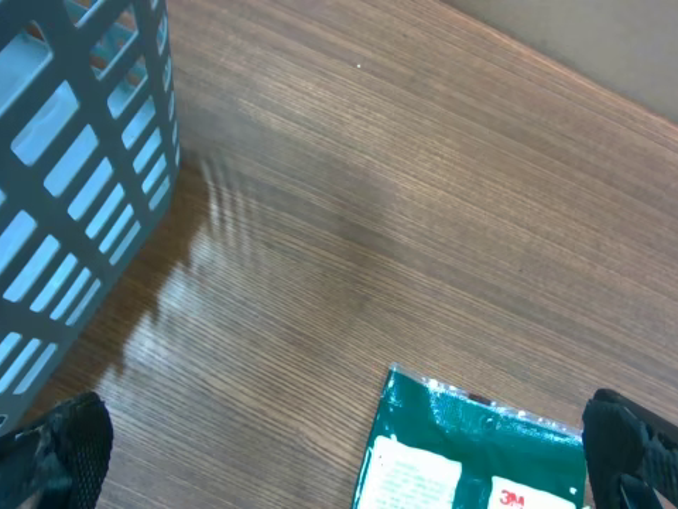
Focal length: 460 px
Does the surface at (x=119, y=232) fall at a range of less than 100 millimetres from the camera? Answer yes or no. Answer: No.
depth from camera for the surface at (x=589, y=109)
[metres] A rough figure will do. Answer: 0.40
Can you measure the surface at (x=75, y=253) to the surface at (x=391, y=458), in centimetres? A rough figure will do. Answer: 20
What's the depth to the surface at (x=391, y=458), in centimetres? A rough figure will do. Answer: 27
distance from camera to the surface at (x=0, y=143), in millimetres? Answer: 128
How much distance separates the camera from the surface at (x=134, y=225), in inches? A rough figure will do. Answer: 10
